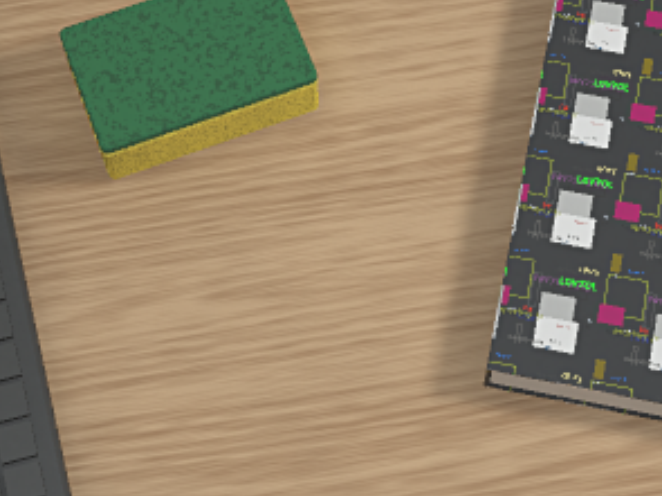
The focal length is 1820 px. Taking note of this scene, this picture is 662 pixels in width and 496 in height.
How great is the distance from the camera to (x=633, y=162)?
2.745 ft

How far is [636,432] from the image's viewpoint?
81.0 cm

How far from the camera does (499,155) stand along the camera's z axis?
86.5 centimetres

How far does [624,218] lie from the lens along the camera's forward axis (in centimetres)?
82.6

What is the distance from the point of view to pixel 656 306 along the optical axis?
2.654 feet

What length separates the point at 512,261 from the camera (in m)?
0.819
